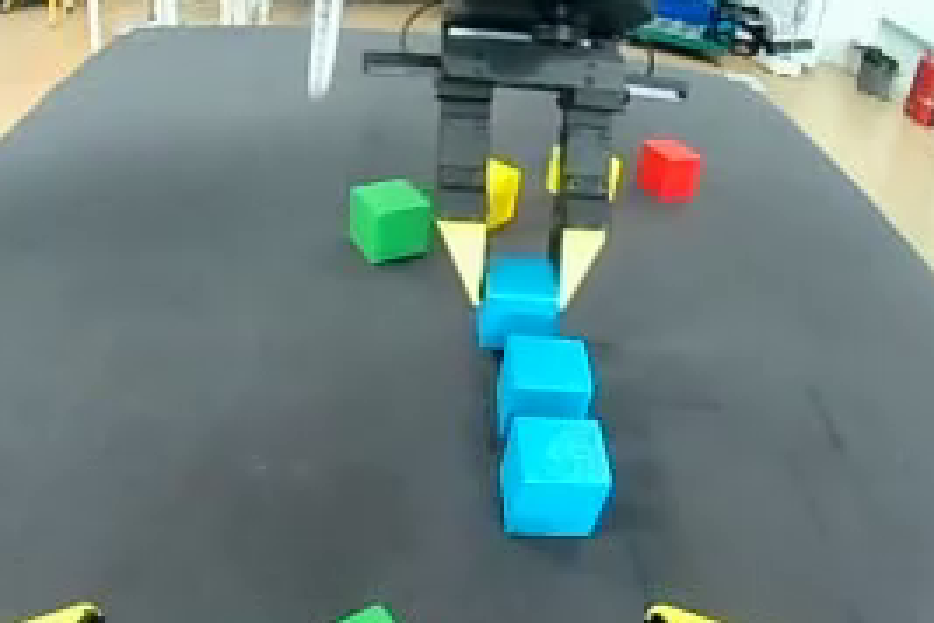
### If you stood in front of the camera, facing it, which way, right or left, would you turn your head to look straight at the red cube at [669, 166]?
Left.

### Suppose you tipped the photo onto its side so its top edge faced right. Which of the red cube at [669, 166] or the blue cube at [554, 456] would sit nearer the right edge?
The red cube.

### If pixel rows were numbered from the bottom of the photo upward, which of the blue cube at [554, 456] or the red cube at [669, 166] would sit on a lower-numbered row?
The blue cube.

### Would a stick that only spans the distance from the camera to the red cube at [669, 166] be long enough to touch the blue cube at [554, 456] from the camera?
Yes.

